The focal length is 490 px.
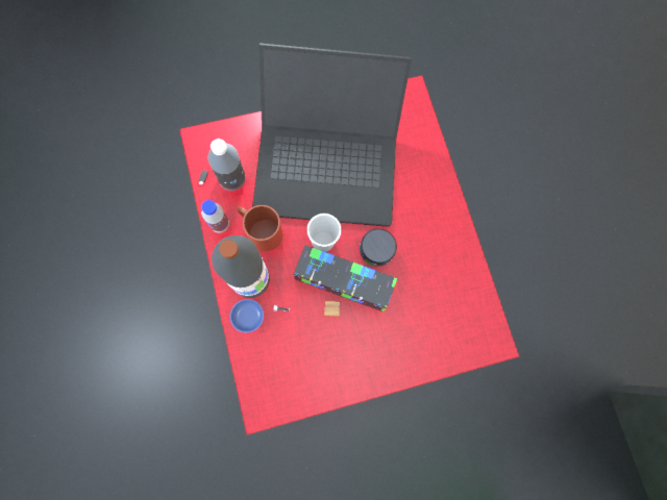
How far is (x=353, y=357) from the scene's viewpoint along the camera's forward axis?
1.101 metres

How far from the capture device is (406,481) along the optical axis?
5.408ft

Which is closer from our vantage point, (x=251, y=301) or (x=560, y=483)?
(x=251, y=301)

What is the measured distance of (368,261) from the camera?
3.718ft

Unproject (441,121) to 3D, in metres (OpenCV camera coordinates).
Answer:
(0.434, -0.517, 1.961)

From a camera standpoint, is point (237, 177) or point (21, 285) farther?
point (21, 285)

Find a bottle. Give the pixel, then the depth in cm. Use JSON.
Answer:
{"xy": [215, 216], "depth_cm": 105.5}

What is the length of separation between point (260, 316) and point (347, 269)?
8.95 inches

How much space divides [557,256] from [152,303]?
59.43 inches

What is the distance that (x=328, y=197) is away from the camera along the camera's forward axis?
3.849 feet

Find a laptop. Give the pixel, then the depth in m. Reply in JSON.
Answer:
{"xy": [329, 132], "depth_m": 1.208}

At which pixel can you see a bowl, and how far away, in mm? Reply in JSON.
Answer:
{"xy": [246, 316], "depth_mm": 1108}

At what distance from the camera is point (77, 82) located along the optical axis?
6.341ft

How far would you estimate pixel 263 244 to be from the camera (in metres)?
1.080

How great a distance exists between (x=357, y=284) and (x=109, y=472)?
117.1 centimetres

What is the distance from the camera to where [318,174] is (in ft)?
3.889

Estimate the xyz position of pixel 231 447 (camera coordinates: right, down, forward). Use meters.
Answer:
(-0.344, 0.668, 1.650)

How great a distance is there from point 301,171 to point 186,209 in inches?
31.72

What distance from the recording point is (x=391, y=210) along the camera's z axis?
117.2 cm

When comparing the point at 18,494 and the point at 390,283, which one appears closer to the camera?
the point at 390,283

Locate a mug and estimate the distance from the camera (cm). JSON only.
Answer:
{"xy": [262, 226], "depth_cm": 115.8}
